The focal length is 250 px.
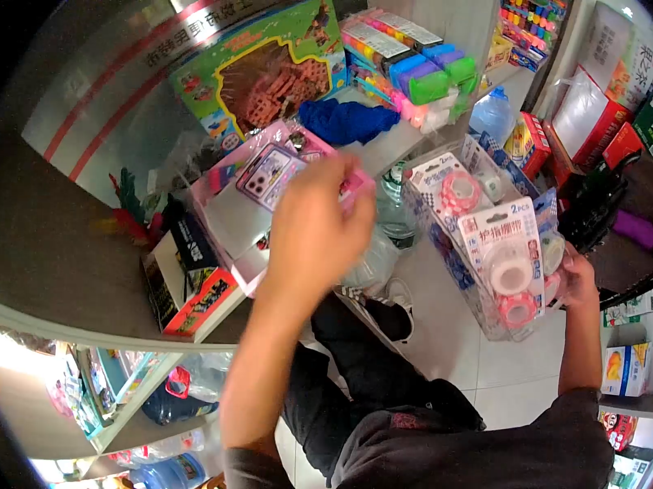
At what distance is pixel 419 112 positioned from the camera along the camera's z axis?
37.0 centimetres

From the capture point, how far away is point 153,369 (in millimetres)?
332

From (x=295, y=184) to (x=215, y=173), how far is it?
280 mm

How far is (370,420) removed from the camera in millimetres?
425

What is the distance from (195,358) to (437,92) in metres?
0.95

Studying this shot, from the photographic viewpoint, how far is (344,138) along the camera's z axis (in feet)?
1.32

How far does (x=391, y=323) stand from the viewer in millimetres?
867

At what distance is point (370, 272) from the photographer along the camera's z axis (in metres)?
0.71

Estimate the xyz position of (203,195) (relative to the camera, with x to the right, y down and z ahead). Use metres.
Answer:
(-0.224, -0.089, 0.410)

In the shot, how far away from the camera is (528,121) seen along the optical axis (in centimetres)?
77.7

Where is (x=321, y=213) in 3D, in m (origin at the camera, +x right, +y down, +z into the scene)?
(-0.004, -0.025, 0.202)

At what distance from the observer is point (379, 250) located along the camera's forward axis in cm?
69.9

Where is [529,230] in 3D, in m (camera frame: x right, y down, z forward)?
(0.205, -0.017, 0.193)

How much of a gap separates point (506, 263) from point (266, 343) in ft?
0.82

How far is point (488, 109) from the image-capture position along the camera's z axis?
82.5cm
